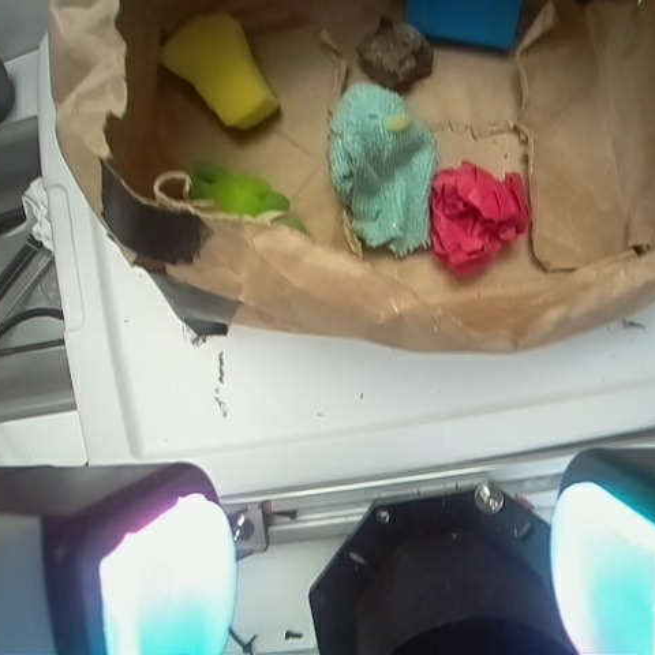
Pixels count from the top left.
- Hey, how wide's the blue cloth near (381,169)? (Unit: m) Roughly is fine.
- 0.05 m
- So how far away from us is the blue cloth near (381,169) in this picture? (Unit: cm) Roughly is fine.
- 22 cm
